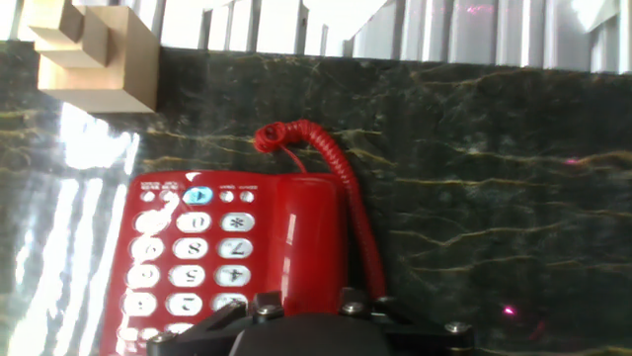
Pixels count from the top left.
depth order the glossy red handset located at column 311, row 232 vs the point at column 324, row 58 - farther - The point at column 324, row 58
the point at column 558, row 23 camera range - 363 millimeters
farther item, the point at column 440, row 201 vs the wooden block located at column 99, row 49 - The point at column 440, row 201
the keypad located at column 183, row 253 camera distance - 301 millimeters
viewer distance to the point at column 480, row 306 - 338 millimeters
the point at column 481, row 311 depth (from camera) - 338 millimeters
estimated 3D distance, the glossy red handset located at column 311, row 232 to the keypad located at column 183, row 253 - 88 millimeters
